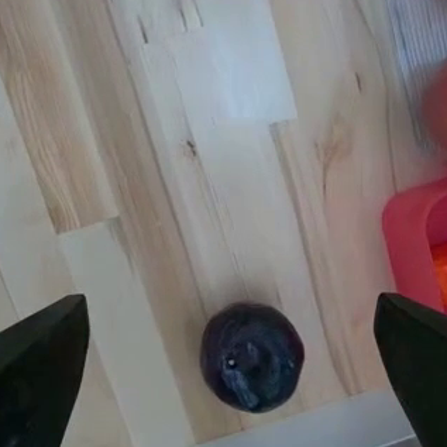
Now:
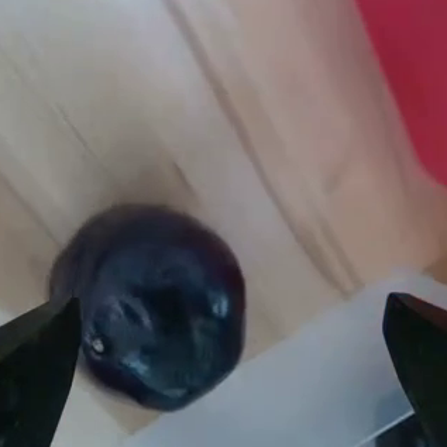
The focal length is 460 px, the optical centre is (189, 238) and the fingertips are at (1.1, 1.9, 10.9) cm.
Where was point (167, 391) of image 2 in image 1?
[249, 400]
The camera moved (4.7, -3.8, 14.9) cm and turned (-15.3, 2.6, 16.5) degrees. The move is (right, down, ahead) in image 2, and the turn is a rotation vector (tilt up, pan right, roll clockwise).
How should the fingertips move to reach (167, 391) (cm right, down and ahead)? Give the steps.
In image 1: (249, 400)
Lens distortion: small
Without the rotation = (249, 400) rotated by (15.3, -2.6, -16.5) degrees = (250, 253)
Disparity in y = 253 − 391 = -138 px
Pixels from centre = 253 − 238 = 15 px
Depth = (focal length × move down − pixels from centre × move ahead) ÷ disparity = (460 × (-3.8) − 15 × 14.9) ÷ (-138) = (-1748 − 223.5) ÷ (-138) = -1971.5 ÷ (-138) = 14.3 cm
Right of the camera = (x − centre x) × depth ÷ focal length = (167 − 189) × 14.3 ÷ 460 = -0.7 cm
Down from the camera = (y − centre y) × depth ÷ focal length = (391 − 238) × 14.3 ÷ 460 = 4.8 cm
From the fingertips = (right, down, depth) − fingertips = (-0.7, 4.8, 14.3) − (1.1, 1.9, 10.9) = (-1.8, 2.9, 3.4) cm
Between the fingers? no
